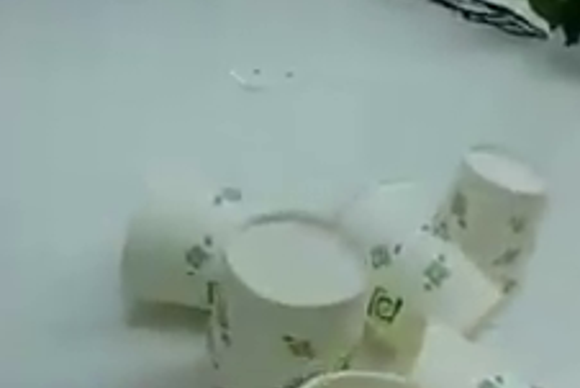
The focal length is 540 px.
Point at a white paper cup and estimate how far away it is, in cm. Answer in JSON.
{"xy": [186, 219], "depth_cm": 24.4}
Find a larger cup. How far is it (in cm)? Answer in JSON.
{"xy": [288, 294], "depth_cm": 17.7}
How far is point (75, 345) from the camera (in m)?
0.251
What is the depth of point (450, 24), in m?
0.898
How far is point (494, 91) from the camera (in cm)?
62.1
